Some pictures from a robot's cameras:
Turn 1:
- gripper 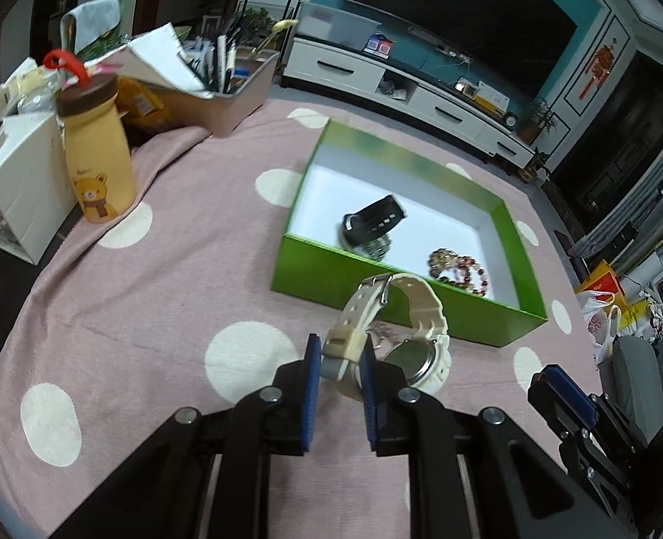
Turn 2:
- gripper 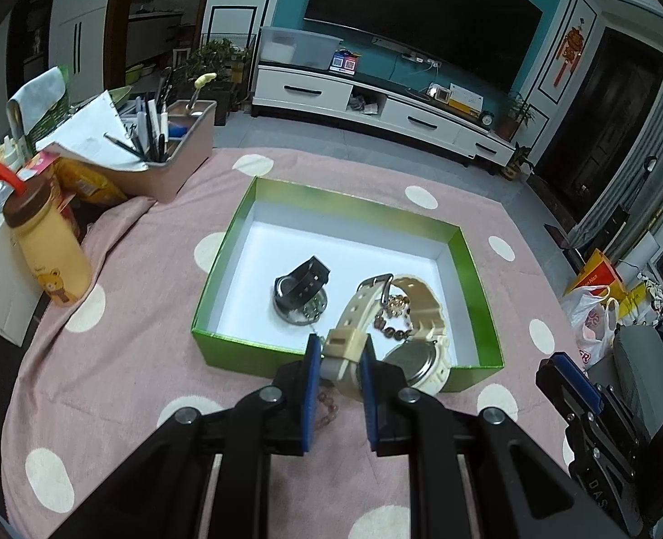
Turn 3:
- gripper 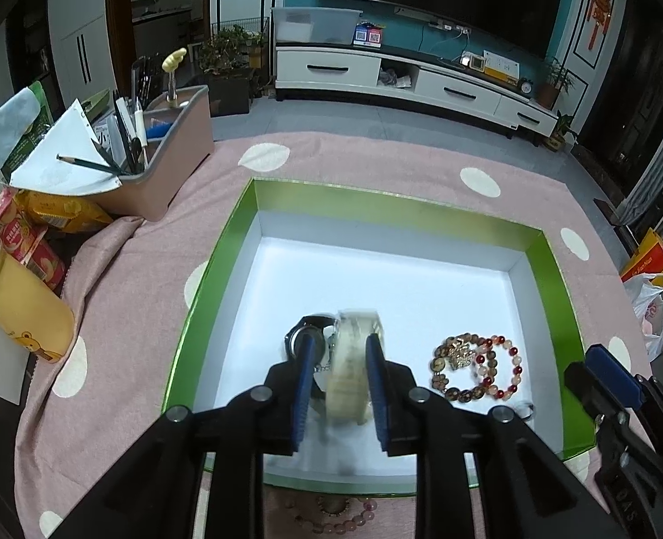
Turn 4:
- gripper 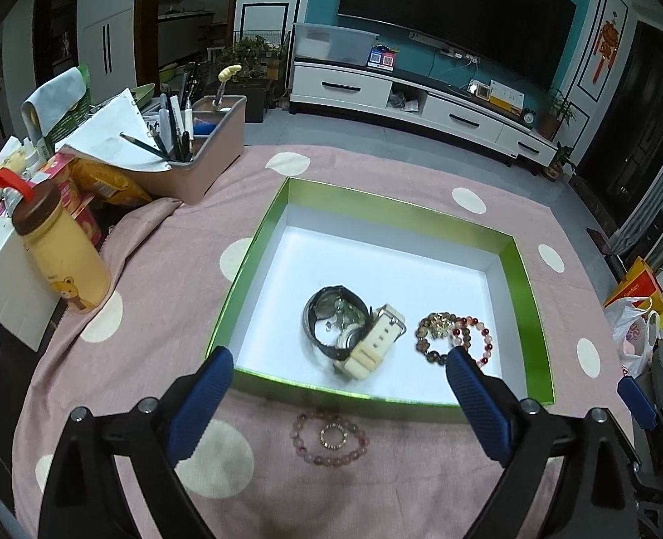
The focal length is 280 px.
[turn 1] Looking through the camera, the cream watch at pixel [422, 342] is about 13.9cm away.
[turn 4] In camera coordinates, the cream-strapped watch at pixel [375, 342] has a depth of 19.7cm.
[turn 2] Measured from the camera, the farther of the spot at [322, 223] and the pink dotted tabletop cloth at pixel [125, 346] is the spot at [322, 223].
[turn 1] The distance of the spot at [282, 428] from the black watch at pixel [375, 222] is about 20.8cm.
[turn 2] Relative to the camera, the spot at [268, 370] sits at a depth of 22.3cm.
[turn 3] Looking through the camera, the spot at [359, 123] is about 137.7cm away.
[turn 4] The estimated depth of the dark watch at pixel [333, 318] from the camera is 26.8cm.
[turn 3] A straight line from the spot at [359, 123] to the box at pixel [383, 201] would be 138.3cm long.
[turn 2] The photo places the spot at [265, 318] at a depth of 27.8cm.
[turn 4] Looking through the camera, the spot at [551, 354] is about 27.3cm away.
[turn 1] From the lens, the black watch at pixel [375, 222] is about 24.7cm away.
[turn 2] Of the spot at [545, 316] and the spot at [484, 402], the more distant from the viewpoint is the spot at [545, 316].
